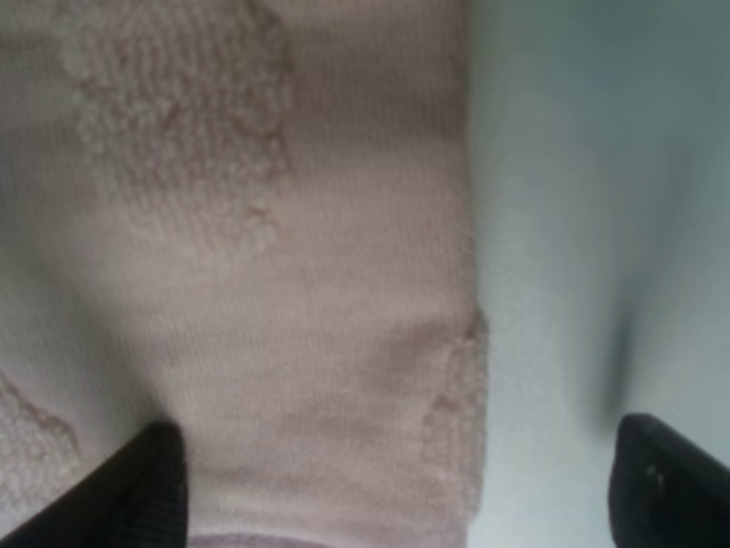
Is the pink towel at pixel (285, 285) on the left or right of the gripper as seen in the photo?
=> My answer: left.
